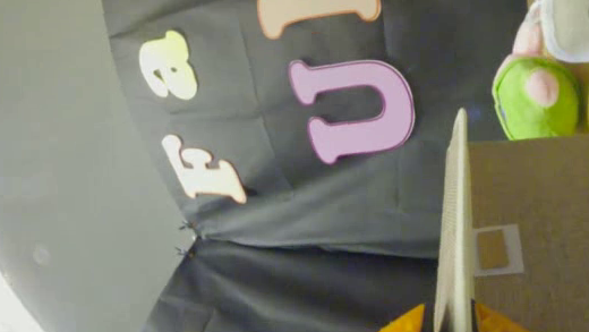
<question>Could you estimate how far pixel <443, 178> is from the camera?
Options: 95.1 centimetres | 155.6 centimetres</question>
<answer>95.1 centimetres</answer>
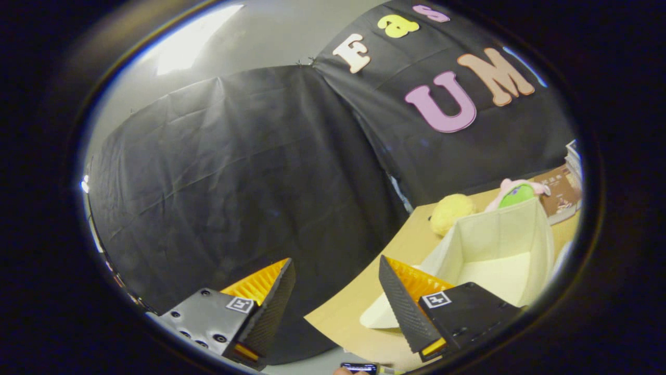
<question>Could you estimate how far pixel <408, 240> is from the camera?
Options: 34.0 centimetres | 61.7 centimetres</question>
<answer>61.7 centimetres</answer>
